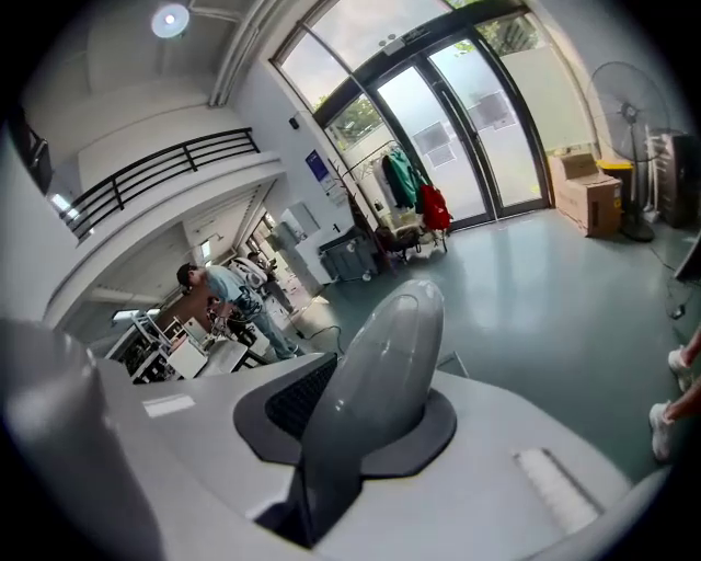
Prompt: From where this photo was taken, how far away is the spot at 301,252, in m? No need to be exact. Digits only.
Response: 3.3

Prompt: Give me the direct distance from the spot at 324,305 to the spot at 449,174. Answer in m. No need to be exact. Digits only.
Response: 2.6

Prompt: Hey, which is nearer the camera, the spot at 449,174 or the spot at 368,158?
Response: spot at 449,174

Prompt: Judging from the image, how far is the spot at 301,252 from the spot at 439,199, in m? No need to be exact. Digits only.
Response: 2.6

Prompt: Give the depth of the spot at 219,171 relative to the camera. Answer in m. No need to be exact. Digits only.
Response: 1.9

Prompt: Camera distance of the spot at 439,199, in m? No need to be exact. Digits only.
Response: 1.8

